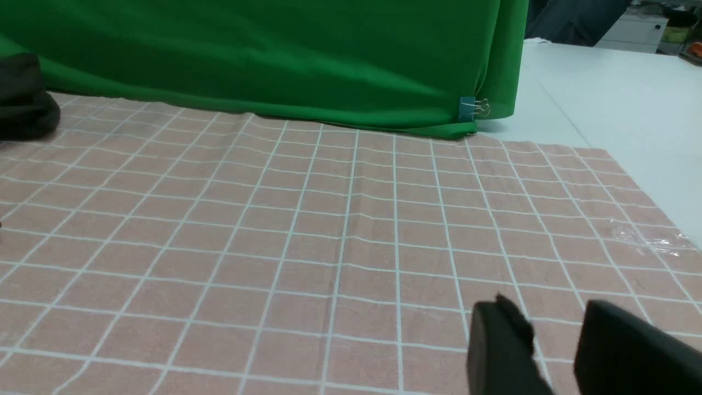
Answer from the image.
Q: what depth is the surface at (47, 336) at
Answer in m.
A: 0.309 m
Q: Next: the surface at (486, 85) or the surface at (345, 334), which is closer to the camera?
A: the surface at (345, 334)
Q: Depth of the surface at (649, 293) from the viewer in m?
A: 0.377 m
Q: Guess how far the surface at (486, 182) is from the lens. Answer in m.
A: 0.519 m
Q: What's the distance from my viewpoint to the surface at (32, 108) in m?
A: 0.513 m
